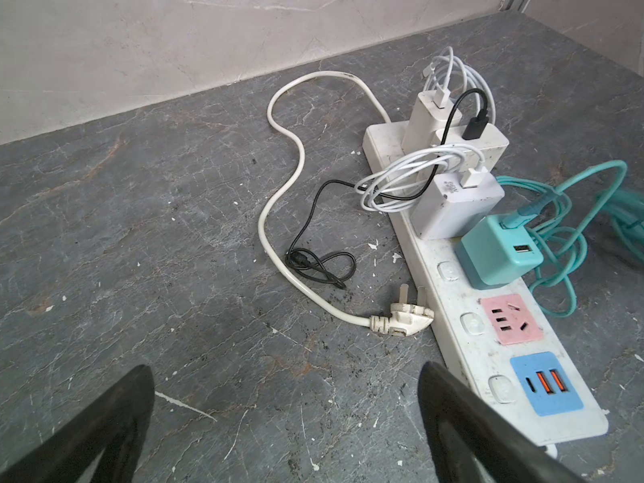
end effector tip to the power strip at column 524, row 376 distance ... 8 inches
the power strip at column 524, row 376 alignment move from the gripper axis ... 7 inches to the right, 3 inches down
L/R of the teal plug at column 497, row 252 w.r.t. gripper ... Right
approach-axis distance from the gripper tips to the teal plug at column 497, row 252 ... 4 inches
